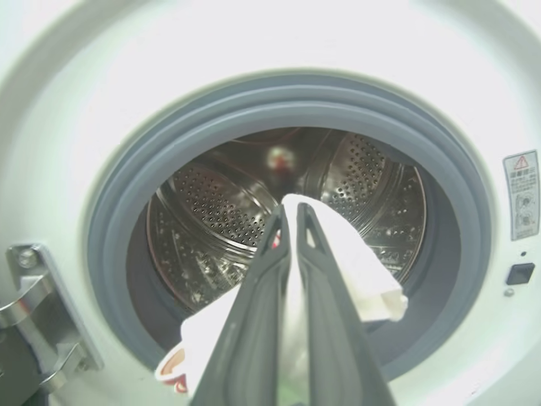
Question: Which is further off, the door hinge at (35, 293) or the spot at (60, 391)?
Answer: The spot at (60, 391)

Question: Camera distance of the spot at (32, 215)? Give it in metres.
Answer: 0.218 m

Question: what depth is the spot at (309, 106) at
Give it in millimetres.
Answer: 174 mm

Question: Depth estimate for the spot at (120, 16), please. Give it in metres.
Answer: 0.156 m

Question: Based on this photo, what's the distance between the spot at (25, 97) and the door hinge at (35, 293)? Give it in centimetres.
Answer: 14.9 cm

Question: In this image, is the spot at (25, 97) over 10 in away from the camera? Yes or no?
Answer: No

